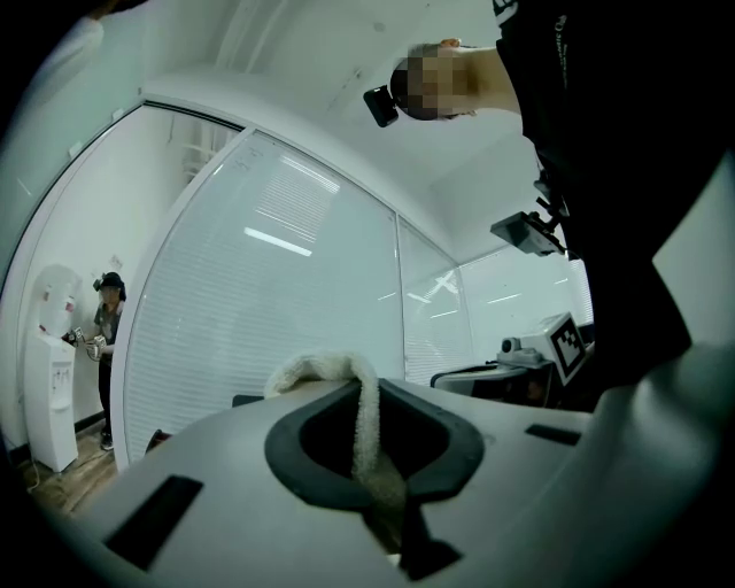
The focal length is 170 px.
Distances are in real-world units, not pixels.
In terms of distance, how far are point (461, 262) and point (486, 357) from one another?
112.2 centimetres

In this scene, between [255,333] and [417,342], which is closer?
[255,333]

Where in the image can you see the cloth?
(324, 369)

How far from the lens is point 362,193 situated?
1.143 m

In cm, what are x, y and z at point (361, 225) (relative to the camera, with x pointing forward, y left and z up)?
(104.3, 3.6, 43.4)

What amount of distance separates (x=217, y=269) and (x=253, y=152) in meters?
0.707

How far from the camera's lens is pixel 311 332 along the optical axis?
0.697 m

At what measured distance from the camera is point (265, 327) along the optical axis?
0.590 m

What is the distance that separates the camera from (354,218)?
102.5 centimetres

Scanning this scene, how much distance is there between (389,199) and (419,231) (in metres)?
0.409

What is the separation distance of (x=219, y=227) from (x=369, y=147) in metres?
1.445

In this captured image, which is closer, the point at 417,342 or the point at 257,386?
the point at 257,386

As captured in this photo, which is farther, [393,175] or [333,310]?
[393,175]

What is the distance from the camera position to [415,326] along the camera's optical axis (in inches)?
44.28

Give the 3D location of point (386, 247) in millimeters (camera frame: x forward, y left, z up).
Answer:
(1145, -132, 321)

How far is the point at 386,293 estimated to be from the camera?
1.029 meters

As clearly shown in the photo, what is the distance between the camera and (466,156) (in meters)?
1.356

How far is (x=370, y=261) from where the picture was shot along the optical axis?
39.93 inches
